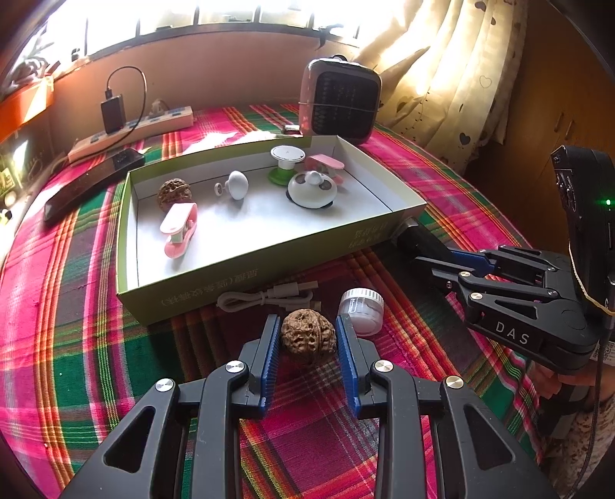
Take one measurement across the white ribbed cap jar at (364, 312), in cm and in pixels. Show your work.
Physical size: about 2.6 cm
Endpoints: (338, 310), (383, 314)
Apparent size = sqrt((383 - 338)^2 + (314 - 310)^2) = 45 px
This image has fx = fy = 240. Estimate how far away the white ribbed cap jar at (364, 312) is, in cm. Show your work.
Depth = focal length * physical size / apparent size = 240 * 2.6 / 45 = 13.9 cm
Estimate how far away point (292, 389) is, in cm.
11.5
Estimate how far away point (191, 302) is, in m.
0.125
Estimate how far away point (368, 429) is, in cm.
10.3
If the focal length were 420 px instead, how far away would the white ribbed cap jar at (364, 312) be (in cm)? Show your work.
Depth = focal length * physical size / apparent size = 420 * 2.6 / 45 = 24.3 cm
